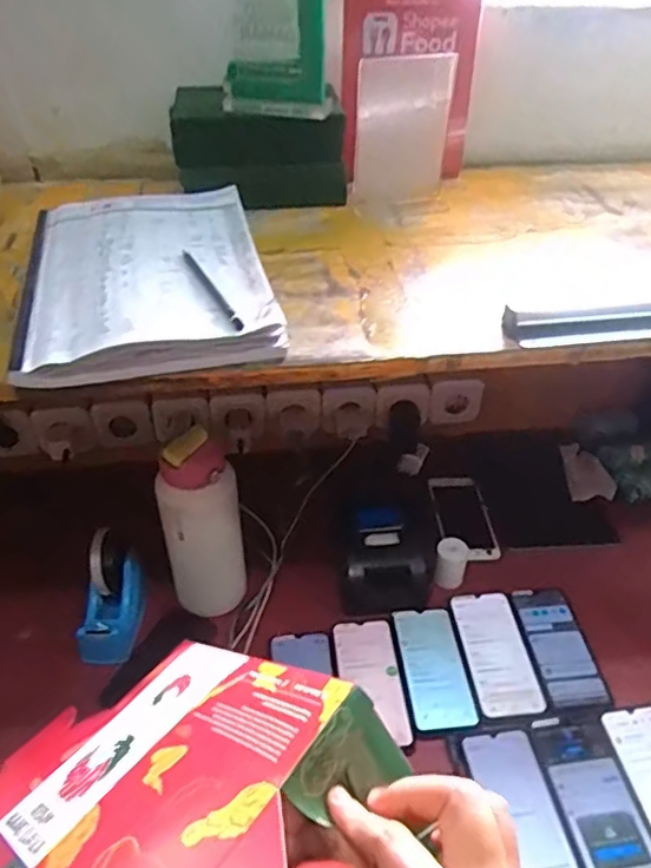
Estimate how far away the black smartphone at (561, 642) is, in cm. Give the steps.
Edge pixels: (536, 590), (584, 708)
Actual size parallel to the image plane: about 15.3 cm
Apparent size = sqrt((584 - 536)^2 + (708 - 590)^2) = 127 px
Focal length: about 660 px
Distance = focal length * actual size / apparent size = 660 * 15.3 / 127 = 79.5 cm
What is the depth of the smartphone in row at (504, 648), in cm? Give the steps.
Edge pixels: (479, 595), (516, 716)
Actual size parallel to the image plane: about 15.0 cm
Apparent size = sqrt((516 - 479)^2 + (716 - 595)^2) = 127 px
Distance = focal length * actual size / apparent size = 660 * 15.0 / 127 = 78.0 cm
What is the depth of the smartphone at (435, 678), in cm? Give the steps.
Edge pixels: (423, 610), (449, 731)
Actual size parallel to the image plane: about 14.4 cm
Apparent size = sqrt((449 - 423)^2 + (731 - 610)^2) = 124 px
Distance = focal length * actual size / apparent size = 660 * 14.4 / 124 = 76.6 cm
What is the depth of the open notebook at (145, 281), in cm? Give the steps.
Edge pixels: (10, 358), (286, 321)
Actual size parallel to the image plane: about 25.3 cm
Apparent size = sqrt((286 - 10)^2 + (358 - 321)^2) = 278 px
Distance = focal length * actual size / apparent size = 660 * 25.3 / 278 = 60.1 cm
